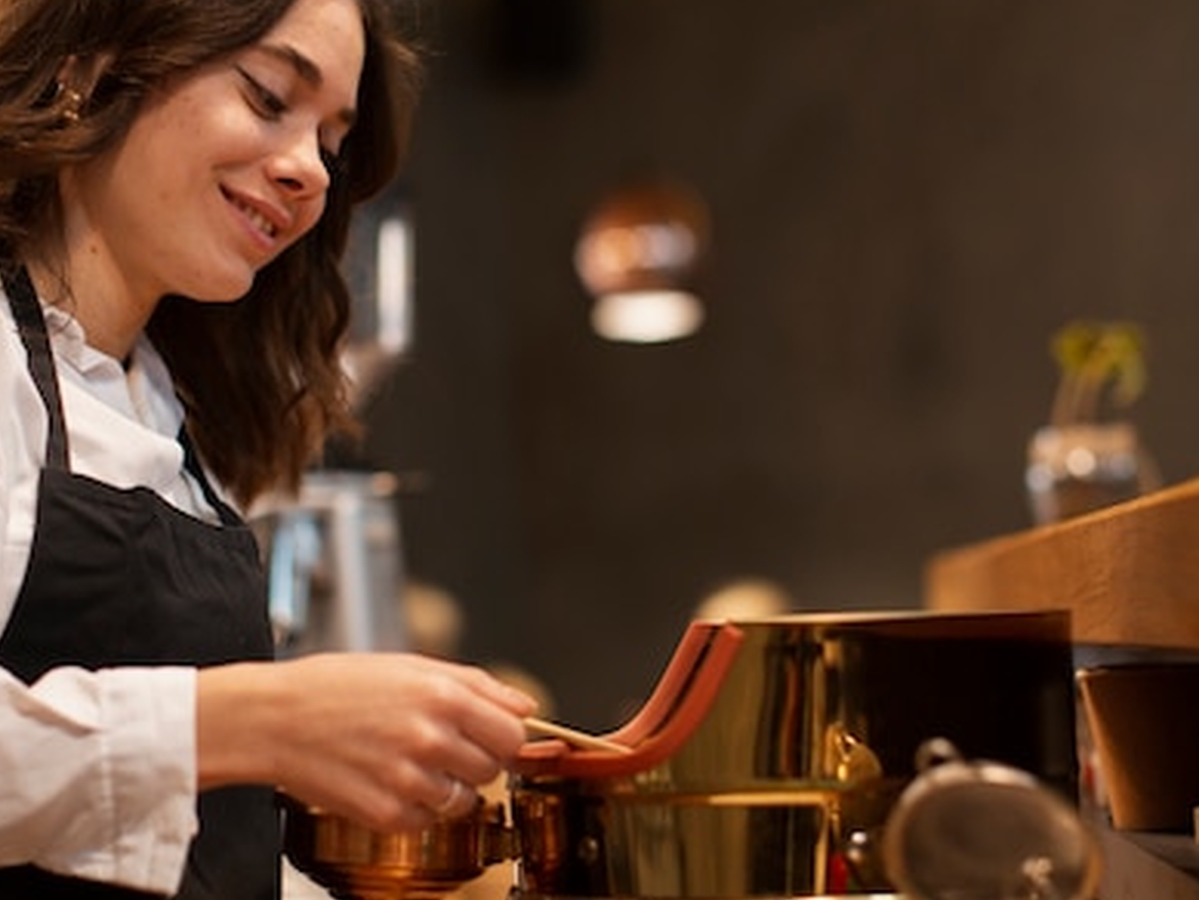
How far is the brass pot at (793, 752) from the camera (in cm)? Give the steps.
Edge pixels: (511, 770), (1078, 752)
True size: about 27.6 cm
Size in pixels = sqrt((1078 - 511)^2 + (770 - 752)^2) = 567 px
Focal length: about 2320 px
Distance from the camera = focal length * true size / size in pixels = 2320 * 27.6 / 567 = 112.9 cm
